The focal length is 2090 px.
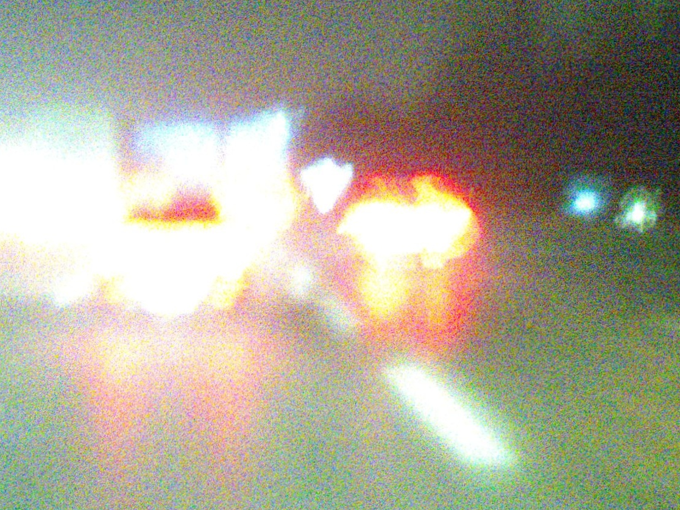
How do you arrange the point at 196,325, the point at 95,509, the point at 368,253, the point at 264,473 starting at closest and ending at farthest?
1. the point at 95,509
2. the point at 264,473
3. the point at 196,325
4. the point at 368,253

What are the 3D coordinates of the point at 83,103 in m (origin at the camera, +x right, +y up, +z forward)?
(-7.25, 4.27, 58.85)

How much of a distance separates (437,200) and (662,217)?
23574 mm

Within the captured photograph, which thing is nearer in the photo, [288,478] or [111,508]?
[111,508]

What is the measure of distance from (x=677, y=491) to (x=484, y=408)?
13.1ft

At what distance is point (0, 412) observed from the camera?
14248 millimetres

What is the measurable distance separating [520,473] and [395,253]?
30.0 meters

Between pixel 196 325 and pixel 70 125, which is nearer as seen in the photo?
pixel 196 325

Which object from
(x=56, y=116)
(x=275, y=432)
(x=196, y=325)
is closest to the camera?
(x=275, y=432)

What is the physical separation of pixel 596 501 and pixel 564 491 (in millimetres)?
362

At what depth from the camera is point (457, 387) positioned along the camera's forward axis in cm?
1620

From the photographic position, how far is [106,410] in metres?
14.4

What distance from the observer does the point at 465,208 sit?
41.0 metres

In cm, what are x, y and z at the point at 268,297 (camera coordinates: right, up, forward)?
(-74, -44, 2149)

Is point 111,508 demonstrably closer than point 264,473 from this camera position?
Yes

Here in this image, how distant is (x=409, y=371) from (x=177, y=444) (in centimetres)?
508

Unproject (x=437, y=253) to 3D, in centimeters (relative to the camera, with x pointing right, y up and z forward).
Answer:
(190, 2, 4106)

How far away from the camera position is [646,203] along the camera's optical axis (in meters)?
63.1

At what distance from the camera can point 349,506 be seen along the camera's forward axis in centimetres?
997

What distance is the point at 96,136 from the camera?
58.9 m

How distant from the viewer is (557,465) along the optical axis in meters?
11.6

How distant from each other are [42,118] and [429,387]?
43994 mm

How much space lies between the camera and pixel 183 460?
11.8 meters
